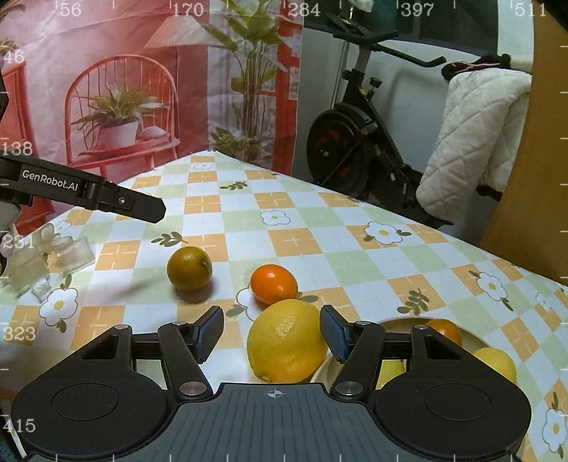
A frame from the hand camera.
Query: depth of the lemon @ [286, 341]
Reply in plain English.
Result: Close to 16.3 cm.
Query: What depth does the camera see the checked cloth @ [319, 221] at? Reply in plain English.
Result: 37.3 cm, roughly.
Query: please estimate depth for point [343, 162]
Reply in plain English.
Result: I'd say 120.6 cm.
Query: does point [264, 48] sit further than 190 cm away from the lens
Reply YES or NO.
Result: NO
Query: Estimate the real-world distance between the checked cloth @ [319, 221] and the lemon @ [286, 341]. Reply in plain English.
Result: Straight line: 23.9 cm.
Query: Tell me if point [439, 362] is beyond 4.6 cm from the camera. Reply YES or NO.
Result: YES
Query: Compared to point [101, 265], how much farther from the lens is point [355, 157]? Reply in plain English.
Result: Just about 86.4 cm.
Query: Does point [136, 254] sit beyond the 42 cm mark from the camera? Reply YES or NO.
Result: NO
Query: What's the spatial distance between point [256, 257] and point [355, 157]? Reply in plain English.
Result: Just about 102.2 cm.
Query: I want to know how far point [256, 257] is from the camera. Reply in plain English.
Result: About 30.2 cm.
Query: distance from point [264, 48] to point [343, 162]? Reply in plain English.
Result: approx 64.7 cm
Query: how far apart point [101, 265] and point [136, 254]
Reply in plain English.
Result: Roughly 4.7 cm.
